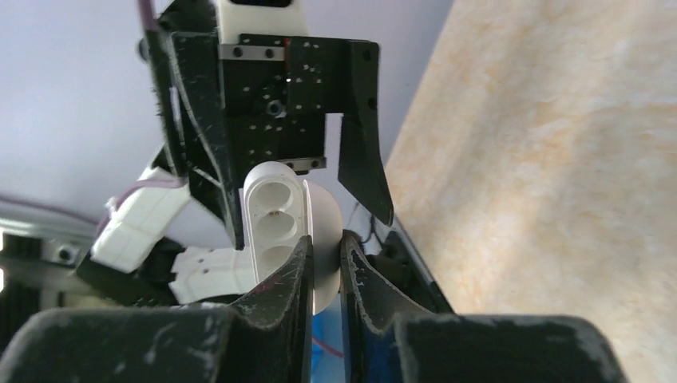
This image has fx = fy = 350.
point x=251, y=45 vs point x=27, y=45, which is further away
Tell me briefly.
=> Point x=27, y=45 is more distant.
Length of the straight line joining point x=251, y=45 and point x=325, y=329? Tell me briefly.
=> Estimated: 72.9 cm.
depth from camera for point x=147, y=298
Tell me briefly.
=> Approximately 43.5 cm.
